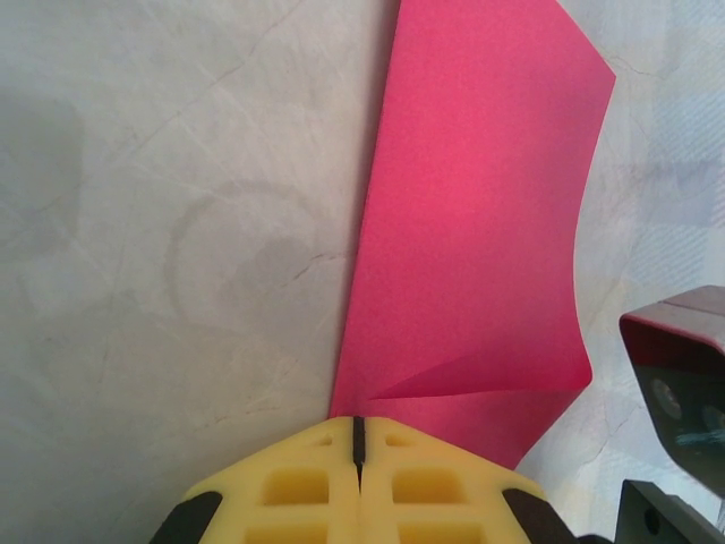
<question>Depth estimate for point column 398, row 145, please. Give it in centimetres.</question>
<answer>9</answer>
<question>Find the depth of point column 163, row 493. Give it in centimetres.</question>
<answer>7</answer>
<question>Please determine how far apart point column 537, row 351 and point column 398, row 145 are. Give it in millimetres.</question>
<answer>91</answer>
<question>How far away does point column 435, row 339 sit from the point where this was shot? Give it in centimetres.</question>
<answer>11</answer>
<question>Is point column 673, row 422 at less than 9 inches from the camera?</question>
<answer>Yep.</answer>
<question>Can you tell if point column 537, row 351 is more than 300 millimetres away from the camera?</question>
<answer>Nope.</answer>
